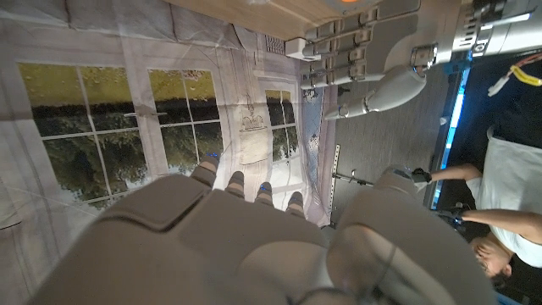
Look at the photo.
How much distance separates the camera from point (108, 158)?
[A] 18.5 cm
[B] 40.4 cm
B
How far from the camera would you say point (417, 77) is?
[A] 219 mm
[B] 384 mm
A
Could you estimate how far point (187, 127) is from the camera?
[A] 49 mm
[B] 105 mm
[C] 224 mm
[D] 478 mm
D
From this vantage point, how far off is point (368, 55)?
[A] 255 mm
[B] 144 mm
A
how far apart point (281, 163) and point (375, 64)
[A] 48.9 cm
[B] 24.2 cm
A
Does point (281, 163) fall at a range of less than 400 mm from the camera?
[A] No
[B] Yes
A
